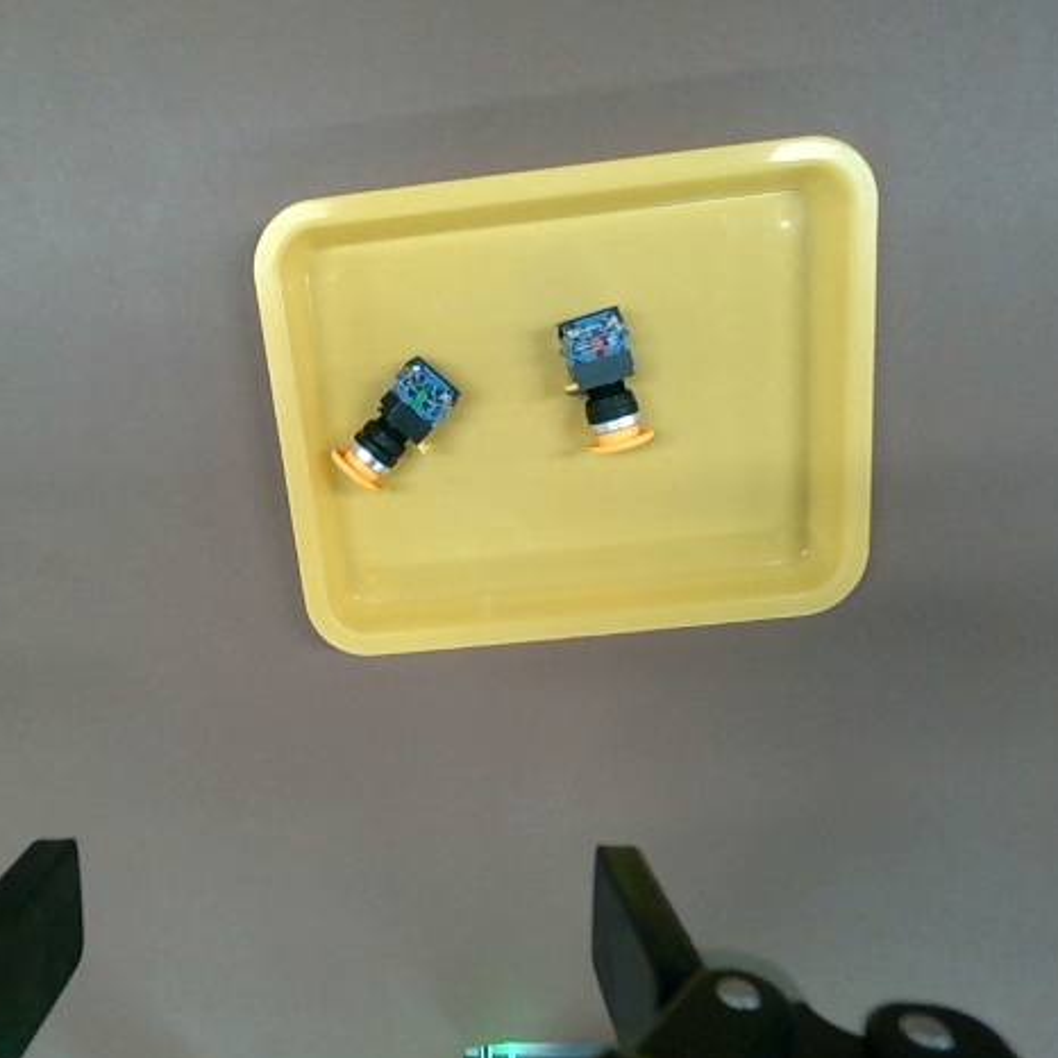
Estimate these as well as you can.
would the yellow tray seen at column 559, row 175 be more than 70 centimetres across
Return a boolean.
False
